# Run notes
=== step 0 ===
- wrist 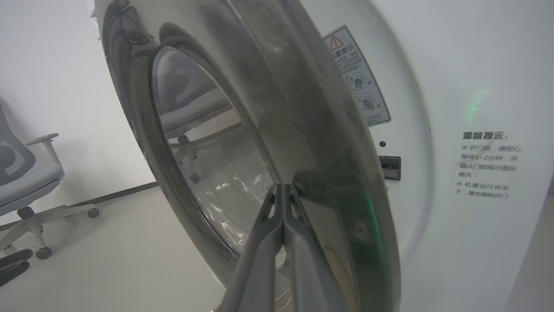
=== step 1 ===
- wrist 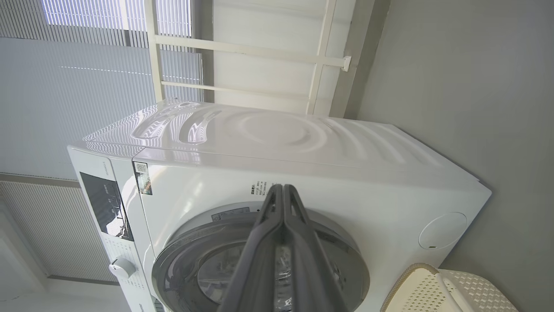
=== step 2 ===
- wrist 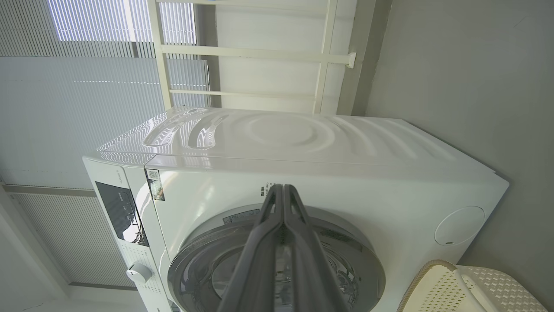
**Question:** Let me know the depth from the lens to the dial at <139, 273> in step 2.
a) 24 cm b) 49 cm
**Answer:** b

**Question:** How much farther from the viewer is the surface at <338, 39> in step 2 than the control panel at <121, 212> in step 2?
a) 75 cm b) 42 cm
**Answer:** a

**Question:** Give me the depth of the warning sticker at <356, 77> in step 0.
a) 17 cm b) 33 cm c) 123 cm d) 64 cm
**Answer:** a

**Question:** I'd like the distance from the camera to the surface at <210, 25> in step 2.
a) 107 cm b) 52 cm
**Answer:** a

